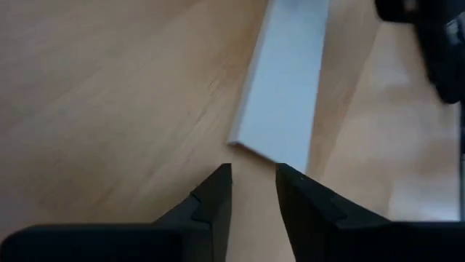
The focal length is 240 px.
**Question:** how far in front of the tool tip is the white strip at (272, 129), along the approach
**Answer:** The gripper's remaining advance to be level with the white strip at (272, 129) is 2.9 centimeters.

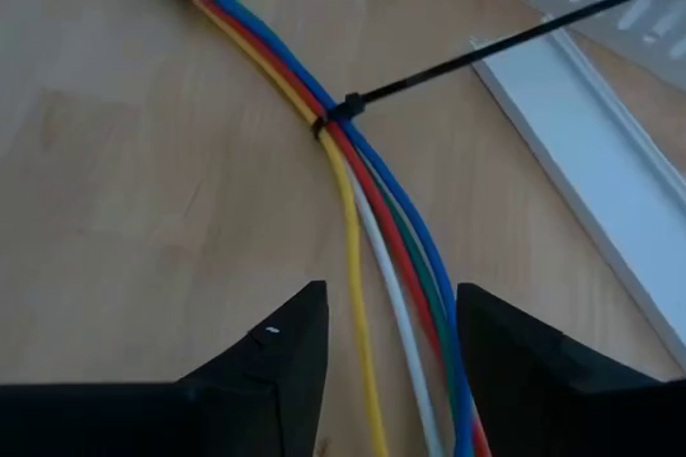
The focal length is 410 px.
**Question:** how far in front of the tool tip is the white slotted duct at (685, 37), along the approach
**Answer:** The gripper's remaining advance to be level with the white slotted duct at (685, 37) is 12.0 centimeters.

